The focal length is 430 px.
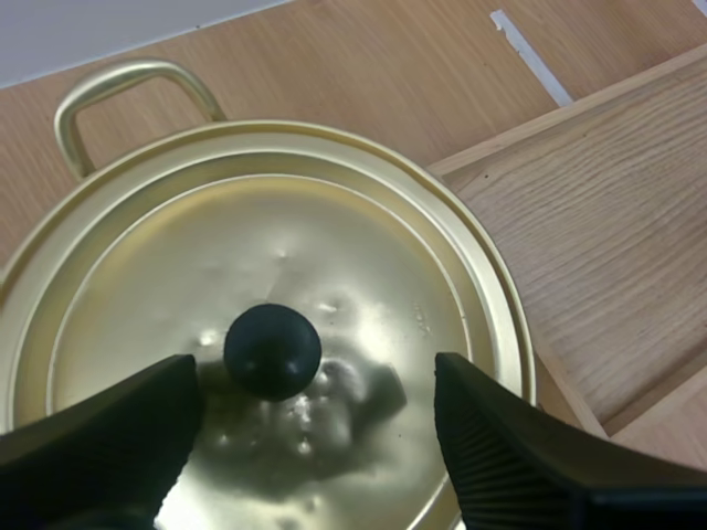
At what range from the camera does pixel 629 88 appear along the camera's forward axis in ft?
0.850

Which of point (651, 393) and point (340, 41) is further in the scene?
point (340, 41)

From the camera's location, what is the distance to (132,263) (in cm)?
14.1

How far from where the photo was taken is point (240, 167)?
15.6 centimetres

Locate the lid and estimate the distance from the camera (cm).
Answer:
(365, 276), 14.7 cm

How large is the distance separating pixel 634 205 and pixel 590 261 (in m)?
0.050

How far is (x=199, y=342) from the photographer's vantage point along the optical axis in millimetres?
131

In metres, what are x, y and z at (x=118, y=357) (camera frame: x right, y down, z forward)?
(-0.074, 0.029, 0.130)

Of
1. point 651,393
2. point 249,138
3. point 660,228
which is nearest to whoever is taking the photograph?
point 249,138

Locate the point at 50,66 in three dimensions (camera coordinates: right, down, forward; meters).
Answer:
(-0.169, -0.107, 0.232)

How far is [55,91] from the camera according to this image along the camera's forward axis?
0.757ft

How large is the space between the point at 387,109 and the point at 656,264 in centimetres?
17.9

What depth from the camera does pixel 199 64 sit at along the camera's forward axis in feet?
0.816

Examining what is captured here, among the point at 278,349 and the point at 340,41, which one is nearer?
the point at 278,349

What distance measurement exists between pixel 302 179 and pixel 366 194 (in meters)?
0.024

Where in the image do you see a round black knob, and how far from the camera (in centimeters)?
(273,351), 10.7 centimeters

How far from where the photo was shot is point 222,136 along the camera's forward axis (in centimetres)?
15.4

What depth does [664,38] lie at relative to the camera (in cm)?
31.1

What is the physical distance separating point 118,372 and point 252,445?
0.152ft
